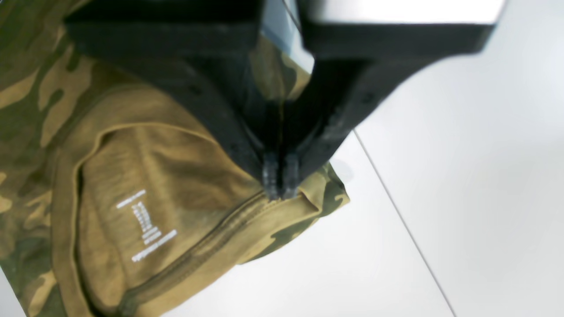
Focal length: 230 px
1. Tell me the distance from the viewpoint to the spot at (x=448, y=262). Measure in cm.
16.7
2. How far off is the spot at (x=361, y=279) from whoever took this picture, in cm?
17.0
3. Camera distance of the spot at (x=452, y=271), in cm?
16.7
4. Let me check the distance from the spot at (x=361, y=279) to the spot at (x=317, y=262). Measure in cm.
3.3
5. depth from camera for the spot at (x=360, y=138)
Measure in cm.
16.5
6. Please report the distance between the lens and the spot at (x=506, y=52). Measure in cm.
15.7
